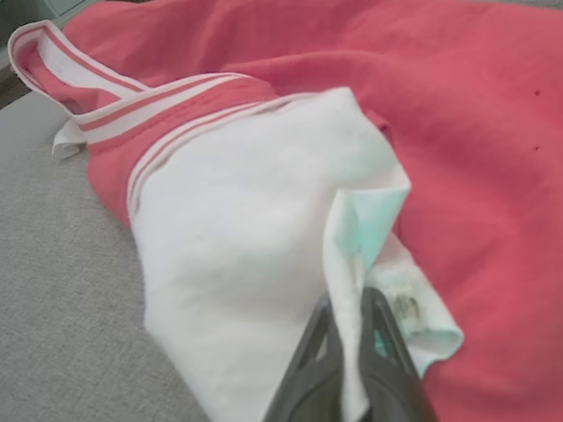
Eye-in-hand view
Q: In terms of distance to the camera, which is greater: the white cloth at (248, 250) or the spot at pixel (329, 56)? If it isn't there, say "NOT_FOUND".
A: The spot at pixel (329, 56)
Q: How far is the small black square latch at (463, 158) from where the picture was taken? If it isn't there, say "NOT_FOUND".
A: NOT_FOUND
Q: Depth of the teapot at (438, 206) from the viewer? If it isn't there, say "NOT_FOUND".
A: NOT_FOUND
